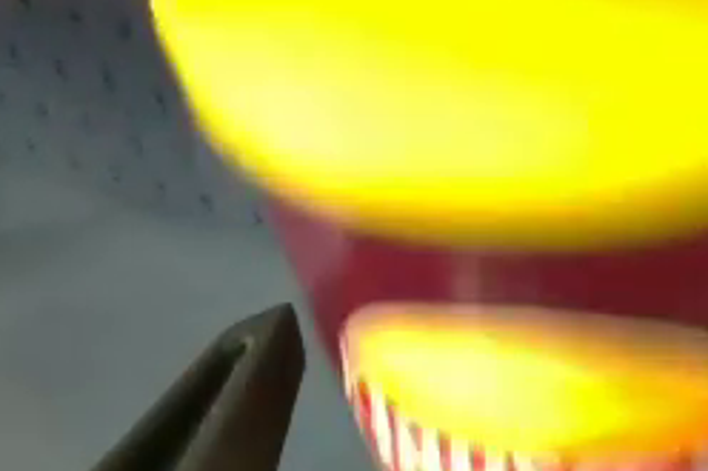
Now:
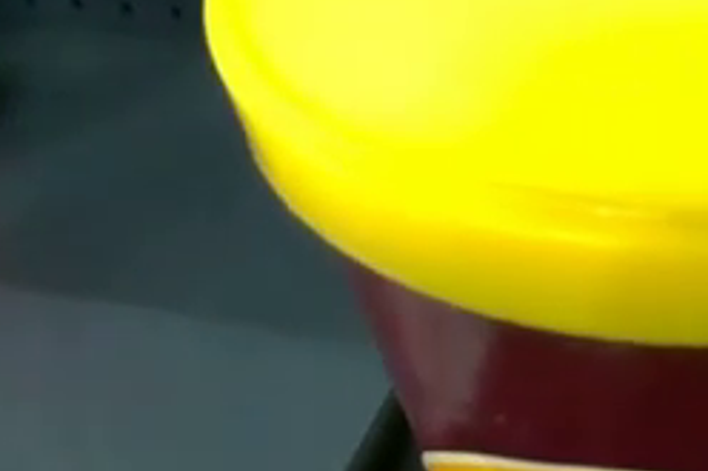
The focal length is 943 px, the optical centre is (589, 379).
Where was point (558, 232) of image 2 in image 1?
moved
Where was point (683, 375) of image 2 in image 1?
on the gripper
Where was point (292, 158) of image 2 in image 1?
on the gripper
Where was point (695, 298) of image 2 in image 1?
moved
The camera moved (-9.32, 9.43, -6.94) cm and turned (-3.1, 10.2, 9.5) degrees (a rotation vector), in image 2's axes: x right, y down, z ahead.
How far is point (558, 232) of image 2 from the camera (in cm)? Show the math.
In image 1: it moved, so can't triangulate
Depth by eye ~ 4.7 cm
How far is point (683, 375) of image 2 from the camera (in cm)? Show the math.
In image 1: it moves with the camera, so can't triangulate
Depth by eye ~ 5.4 cm
